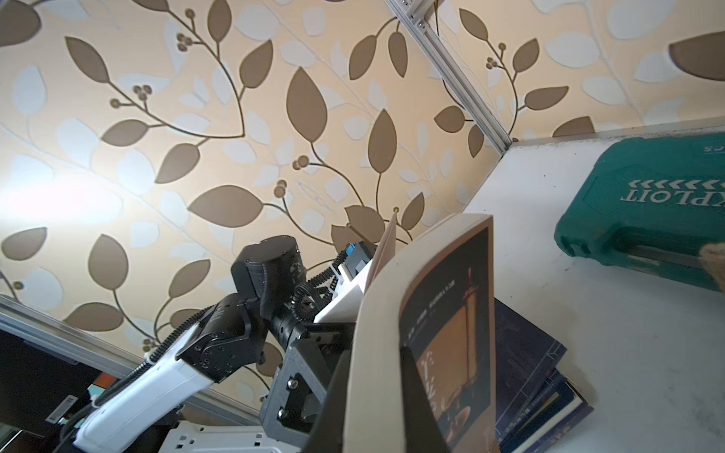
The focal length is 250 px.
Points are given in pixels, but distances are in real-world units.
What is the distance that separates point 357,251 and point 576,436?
0.322m

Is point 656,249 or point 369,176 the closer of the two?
point 656,249

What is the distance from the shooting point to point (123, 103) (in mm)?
515

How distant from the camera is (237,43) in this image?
548mm

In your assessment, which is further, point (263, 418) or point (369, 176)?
point (369, 176)

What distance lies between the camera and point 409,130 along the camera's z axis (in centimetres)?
69.5

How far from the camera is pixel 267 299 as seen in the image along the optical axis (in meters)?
0.283

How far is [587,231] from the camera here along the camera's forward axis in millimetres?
359

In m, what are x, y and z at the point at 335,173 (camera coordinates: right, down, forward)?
(-0.087, -0.118, 0.663)

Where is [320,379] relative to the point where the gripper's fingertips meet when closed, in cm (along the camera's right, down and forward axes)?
(-3.4, 5.3, 8.3)

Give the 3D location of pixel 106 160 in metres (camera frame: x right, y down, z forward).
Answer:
(-0.545, -0.118, 0.525)

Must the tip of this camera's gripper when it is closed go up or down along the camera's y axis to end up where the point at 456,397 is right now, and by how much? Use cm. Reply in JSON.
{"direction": "down", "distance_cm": 4.7}

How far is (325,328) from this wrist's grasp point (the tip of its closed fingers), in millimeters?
134

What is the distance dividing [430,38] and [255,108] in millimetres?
466

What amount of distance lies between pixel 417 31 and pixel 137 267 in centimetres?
85.2

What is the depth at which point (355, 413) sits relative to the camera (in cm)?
6.4

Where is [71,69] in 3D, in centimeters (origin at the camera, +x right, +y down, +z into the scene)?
(-56.7, -27.0, 48.3)

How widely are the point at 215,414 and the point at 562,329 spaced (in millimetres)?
828

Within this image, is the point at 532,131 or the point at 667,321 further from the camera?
the point at 532,131

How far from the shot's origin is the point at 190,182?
574mm

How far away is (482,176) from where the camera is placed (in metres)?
0.784

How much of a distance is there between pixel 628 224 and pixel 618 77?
0.290 m

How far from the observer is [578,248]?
37.2 cm

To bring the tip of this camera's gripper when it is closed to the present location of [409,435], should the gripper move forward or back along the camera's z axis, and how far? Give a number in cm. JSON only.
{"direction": "back", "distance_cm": 3.4}

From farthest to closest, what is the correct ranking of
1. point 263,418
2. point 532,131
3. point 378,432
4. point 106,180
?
point 532,131 > point 106,180 > point 263,418 > point 378,432

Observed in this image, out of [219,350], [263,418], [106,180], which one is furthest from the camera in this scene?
[106,180]

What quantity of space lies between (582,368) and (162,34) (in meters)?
0.885
